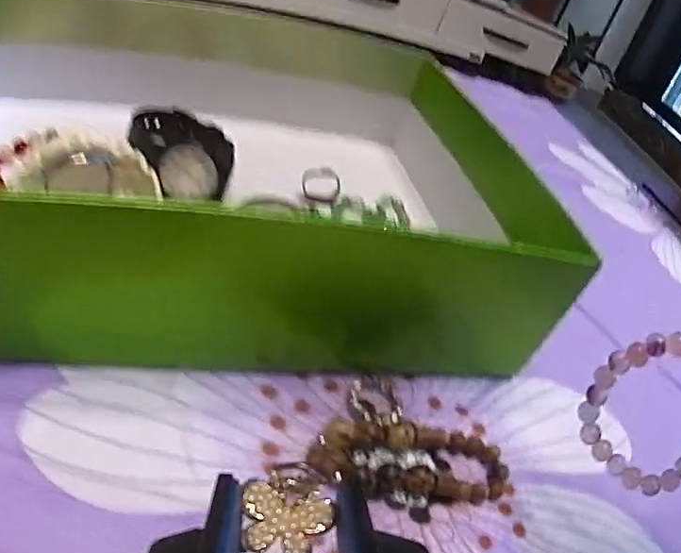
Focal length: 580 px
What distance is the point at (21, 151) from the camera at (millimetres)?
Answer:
262
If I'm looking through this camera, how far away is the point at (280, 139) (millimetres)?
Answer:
354
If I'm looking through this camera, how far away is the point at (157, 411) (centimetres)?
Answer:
18.6
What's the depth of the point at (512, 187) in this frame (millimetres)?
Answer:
274
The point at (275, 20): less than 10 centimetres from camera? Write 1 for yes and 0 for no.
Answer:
0
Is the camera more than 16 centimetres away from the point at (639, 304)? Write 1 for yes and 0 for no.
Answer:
1
